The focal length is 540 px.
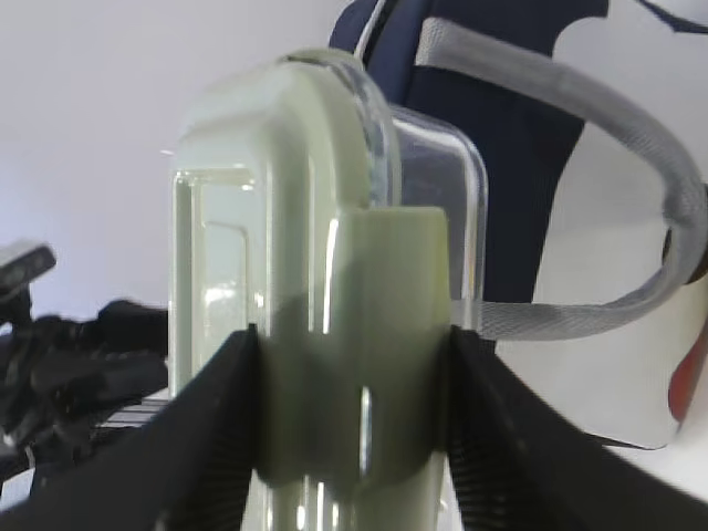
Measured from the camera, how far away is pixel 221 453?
0.079 m

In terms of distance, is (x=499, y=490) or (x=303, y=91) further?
(x=303, y=91)

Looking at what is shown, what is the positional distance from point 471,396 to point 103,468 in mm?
56

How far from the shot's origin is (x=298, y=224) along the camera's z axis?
0.104 m

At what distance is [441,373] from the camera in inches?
4.20

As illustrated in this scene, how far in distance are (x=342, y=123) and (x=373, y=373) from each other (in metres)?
0.046

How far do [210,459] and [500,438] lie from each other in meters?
0.040

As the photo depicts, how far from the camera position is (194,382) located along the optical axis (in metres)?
0.091

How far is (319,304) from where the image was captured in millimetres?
101

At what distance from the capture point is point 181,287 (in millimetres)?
155

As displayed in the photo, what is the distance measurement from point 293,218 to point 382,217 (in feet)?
0.058

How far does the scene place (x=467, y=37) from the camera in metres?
0.226

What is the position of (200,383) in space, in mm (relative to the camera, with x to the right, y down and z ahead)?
(-26, 23, 91)

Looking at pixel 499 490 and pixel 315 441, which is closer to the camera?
pixel 499 490

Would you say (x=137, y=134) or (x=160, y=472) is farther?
(x=137, y=134)

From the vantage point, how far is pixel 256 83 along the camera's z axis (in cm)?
12.2

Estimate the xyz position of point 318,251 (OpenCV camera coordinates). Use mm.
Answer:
(-7, 1, 102)

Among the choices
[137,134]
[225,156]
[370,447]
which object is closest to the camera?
[370,447]

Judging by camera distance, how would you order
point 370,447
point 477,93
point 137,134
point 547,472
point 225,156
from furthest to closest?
point 137,134, point 477,93, point 225,156, point 370,447, point 547,472

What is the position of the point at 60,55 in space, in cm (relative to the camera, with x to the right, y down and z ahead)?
(-35.4, -22.7, 65.5)

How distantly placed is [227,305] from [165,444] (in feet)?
0.195

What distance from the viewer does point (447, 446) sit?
109 mm

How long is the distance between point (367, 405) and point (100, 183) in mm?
697
